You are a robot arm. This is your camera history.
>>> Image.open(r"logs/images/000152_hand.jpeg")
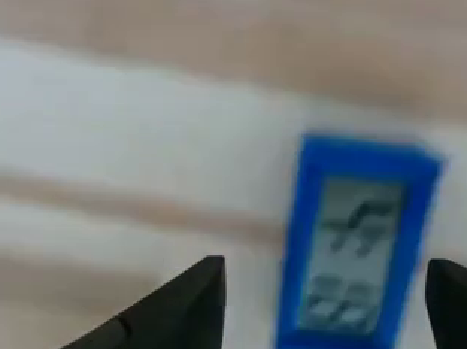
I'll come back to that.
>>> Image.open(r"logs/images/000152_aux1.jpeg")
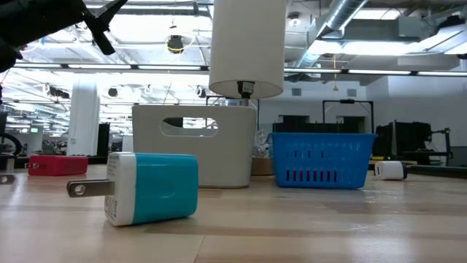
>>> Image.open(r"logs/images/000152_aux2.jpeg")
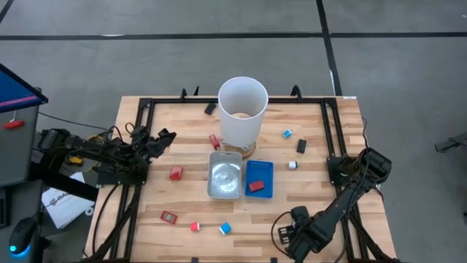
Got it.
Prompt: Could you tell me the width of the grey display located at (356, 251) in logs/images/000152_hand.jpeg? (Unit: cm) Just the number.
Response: 2.1

